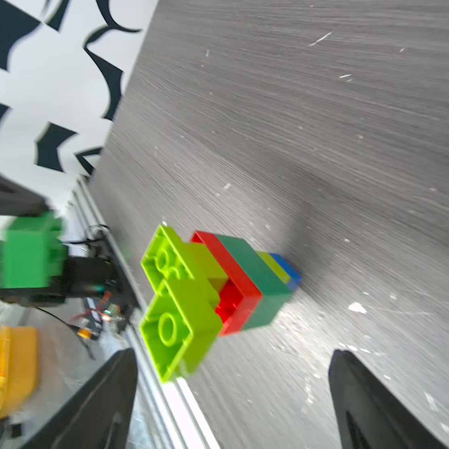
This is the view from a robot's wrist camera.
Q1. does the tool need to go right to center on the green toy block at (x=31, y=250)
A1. nope

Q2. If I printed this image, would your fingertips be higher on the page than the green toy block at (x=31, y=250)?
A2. Nope.

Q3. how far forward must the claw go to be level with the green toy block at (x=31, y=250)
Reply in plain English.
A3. Around 51 mm to go.

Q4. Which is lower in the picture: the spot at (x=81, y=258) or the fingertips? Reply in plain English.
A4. The fingertips are lower in the picture.

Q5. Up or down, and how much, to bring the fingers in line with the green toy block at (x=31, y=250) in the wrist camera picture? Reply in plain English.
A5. Around 8 mm up, I think.

